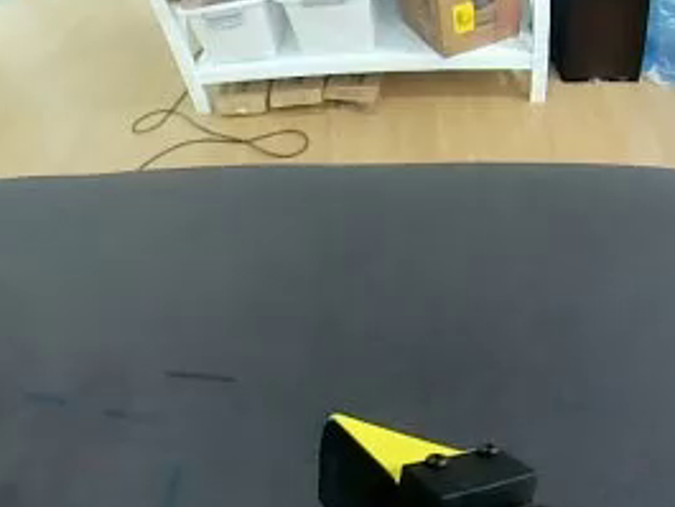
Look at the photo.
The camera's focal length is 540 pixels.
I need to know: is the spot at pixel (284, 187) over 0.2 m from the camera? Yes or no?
yes

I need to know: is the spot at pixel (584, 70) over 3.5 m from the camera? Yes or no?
no

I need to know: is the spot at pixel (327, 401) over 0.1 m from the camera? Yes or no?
yes

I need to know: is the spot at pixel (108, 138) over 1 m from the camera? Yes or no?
yes

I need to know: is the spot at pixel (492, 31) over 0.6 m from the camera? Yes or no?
yes

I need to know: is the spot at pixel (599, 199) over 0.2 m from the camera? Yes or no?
yes

